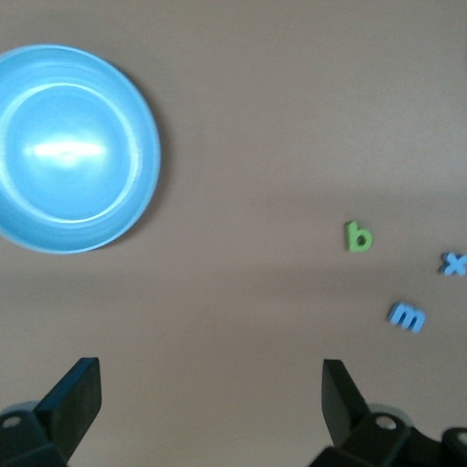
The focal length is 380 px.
Operator: Based on this wrist cam shot, is the blue plate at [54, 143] left of where the TCP is now?
Robot: yes
Operator: Estimate how much forward motion is left before the fingertips draw level with the blue plate.
Robot: 23.0 cm
